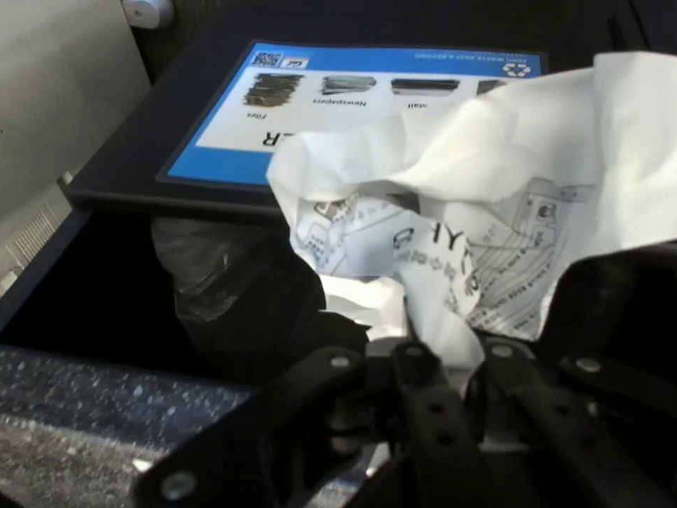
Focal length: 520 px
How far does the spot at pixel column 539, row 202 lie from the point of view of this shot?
0.148 metres
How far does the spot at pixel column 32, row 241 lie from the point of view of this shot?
0.809 metres
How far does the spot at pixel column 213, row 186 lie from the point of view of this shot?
0.382 metres
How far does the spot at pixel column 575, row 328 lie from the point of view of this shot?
0.427 metres
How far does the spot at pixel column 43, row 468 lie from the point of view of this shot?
0.276 metres
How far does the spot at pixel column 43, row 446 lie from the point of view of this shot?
0.253 metres
